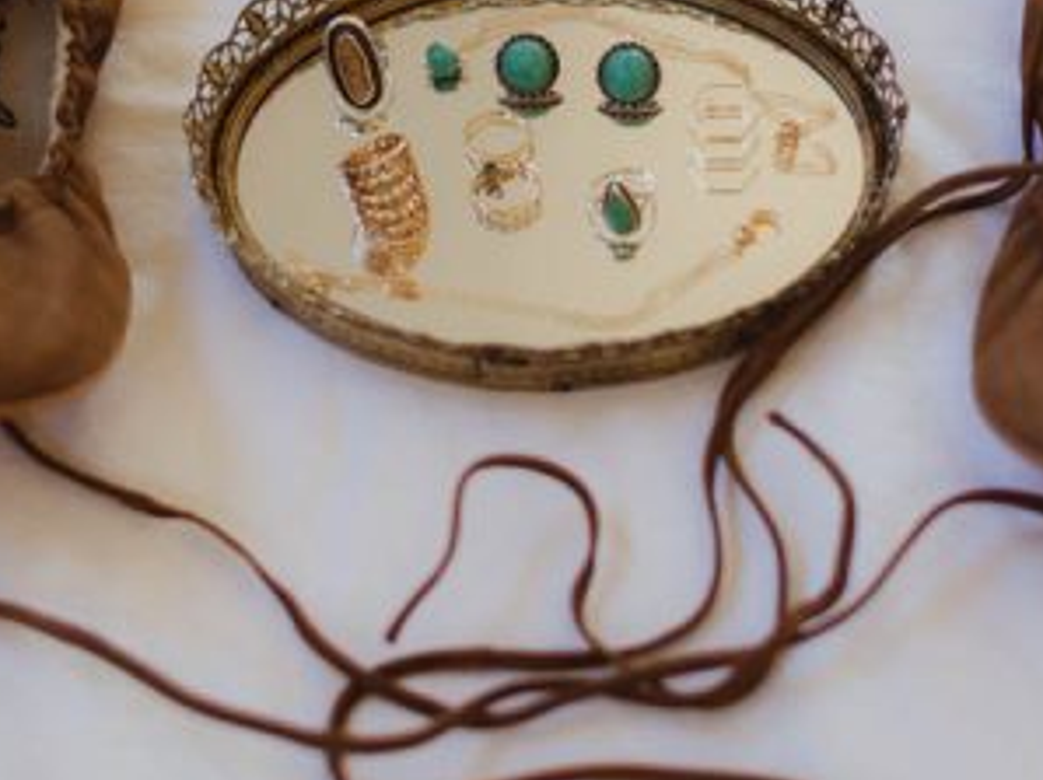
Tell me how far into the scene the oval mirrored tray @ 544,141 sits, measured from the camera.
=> Somewhere near 1095 millimetres.
